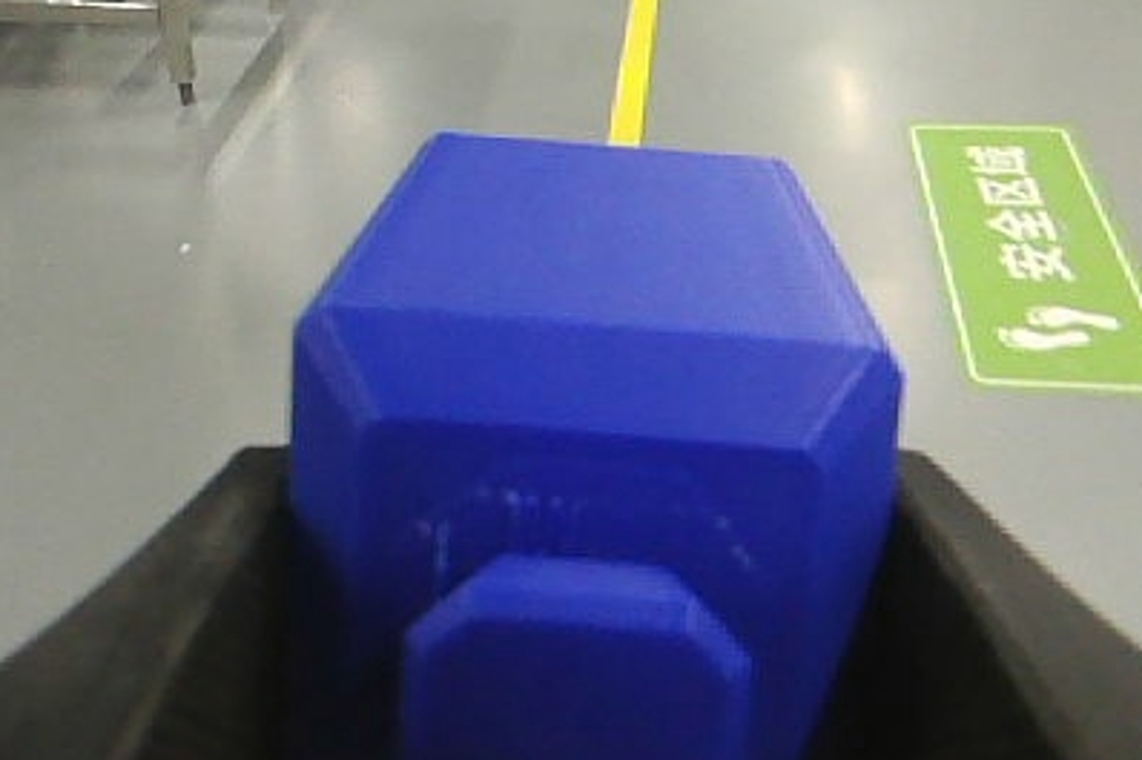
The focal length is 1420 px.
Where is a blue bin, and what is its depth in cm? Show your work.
Location: (598, 380)
Edge pixels: (295, 499), (881, 544)
Size in the image = √((881 - 295)² + (544 - 499)²) = 588 px
Real size ≈ 4.4 cm
Distance from the camera = focal length × real size / size in the image = 1420 × 4.4 / 588 = 10.6 cm
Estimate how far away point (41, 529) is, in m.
1.597
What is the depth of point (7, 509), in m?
1.631
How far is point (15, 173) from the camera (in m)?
2.353
